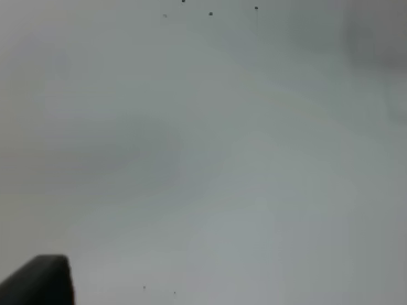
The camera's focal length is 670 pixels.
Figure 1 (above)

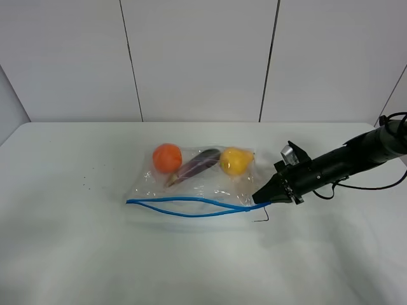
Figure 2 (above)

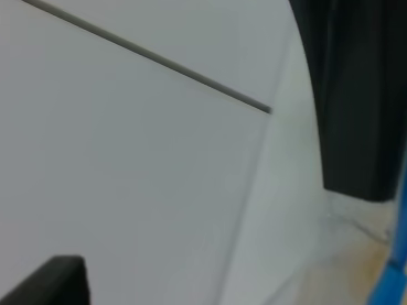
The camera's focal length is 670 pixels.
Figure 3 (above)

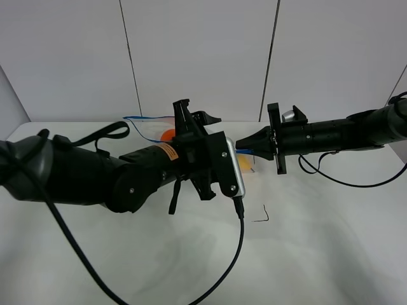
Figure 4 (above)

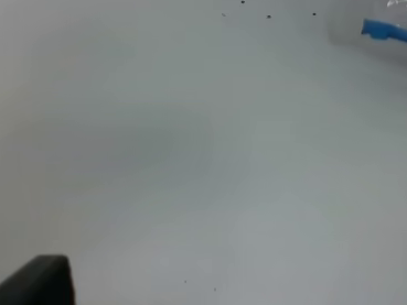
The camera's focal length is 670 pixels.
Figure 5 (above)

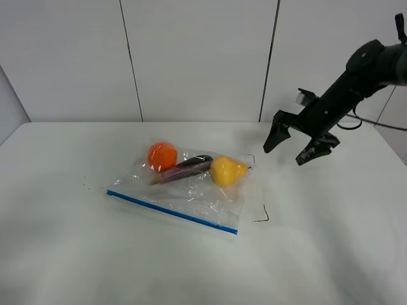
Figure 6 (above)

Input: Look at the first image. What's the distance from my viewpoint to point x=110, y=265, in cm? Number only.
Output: 44.3
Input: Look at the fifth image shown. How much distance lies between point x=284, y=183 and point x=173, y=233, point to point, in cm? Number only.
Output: 8.4
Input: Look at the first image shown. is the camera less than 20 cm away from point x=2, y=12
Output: no
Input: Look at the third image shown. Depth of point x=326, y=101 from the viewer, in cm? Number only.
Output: 17.1
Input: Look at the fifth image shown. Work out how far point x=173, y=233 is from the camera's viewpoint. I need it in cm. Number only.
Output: 45.3
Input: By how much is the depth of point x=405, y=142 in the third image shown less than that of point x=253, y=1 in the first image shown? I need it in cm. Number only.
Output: 37.0
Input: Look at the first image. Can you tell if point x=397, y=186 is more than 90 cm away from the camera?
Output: no
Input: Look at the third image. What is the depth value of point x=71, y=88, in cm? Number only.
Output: 43.9
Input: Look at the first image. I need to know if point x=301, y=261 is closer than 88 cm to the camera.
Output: yes
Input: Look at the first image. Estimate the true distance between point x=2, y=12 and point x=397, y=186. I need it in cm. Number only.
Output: 32.4
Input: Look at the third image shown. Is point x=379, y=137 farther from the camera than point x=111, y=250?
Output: no
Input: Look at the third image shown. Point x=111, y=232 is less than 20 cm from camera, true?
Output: no
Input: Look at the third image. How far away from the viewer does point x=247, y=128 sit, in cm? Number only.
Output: 50.1
